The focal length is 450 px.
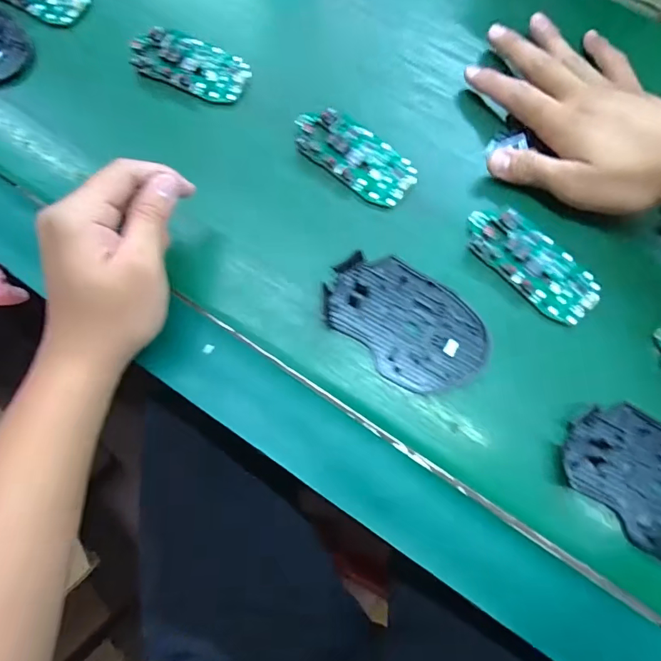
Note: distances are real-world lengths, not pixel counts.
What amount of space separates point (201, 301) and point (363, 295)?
11.3cm

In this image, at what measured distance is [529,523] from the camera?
285mm

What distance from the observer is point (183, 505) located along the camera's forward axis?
0.446 meters

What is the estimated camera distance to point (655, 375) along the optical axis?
0.297 metres

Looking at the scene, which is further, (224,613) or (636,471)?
(224,613)

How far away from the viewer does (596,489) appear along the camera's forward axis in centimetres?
28.0

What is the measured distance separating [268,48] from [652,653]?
0.495 meters

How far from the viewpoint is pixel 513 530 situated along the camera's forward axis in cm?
28.0

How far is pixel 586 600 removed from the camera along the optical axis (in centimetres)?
26.8

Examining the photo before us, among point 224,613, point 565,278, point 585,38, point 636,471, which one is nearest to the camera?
point 636,471

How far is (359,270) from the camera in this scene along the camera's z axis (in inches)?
12.31

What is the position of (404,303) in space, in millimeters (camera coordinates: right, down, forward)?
(51, -18, 309)

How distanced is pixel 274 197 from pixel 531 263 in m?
0.196

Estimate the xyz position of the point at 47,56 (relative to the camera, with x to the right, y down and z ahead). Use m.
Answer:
(-0.231, -0.224, 0.364)

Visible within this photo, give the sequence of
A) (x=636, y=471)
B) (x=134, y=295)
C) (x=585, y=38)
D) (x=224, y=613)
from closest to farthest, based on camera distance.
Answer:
1. (x=134, y=295)
2. (x=636, y=471)
3. (x=585, y=38)
4. (x=224, y=613)

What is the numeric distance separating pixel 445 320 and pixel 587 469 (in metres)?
0.129

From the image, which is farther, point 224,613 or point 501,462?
point 224,613

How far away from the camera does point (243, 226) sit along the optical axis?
33.8 centimetres

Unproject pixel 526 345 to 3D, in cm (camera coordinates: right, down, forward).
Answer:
(13.4, 1.1, 30.6)

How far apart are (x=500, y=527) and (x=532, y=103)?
0.954 ft

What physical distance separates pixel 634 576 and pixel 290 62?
44.0 cm

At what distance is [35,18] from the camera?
0.372m
